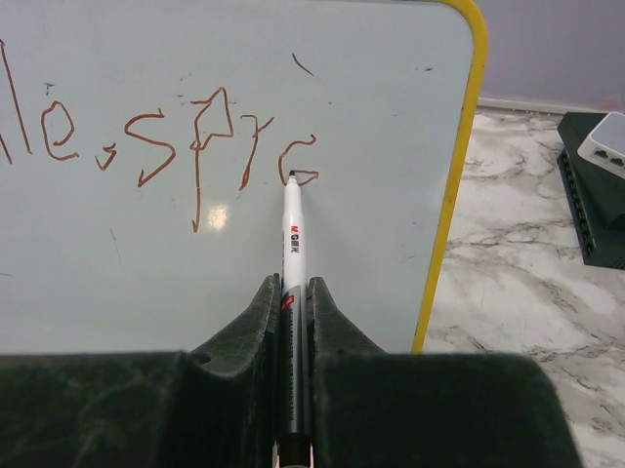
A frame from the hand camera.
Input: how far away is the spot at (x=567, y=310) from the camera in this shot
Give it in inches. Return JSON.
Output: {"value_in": 14.2}
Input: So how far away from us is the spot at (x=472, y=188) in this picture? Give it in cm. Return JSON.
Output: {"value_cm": 45.3}
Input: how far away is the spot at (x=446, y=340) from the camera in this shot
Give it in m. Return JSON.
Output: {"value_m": 0.346}
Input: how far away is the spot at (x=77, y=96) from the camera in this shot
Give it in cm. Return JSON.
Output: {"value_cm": 18.7}
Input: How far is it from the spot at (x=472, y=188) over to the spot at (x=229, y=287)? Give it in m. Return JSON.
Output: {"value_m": 0.335}
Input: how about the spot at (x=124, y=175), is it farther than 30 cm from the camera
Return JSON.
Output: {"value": false}
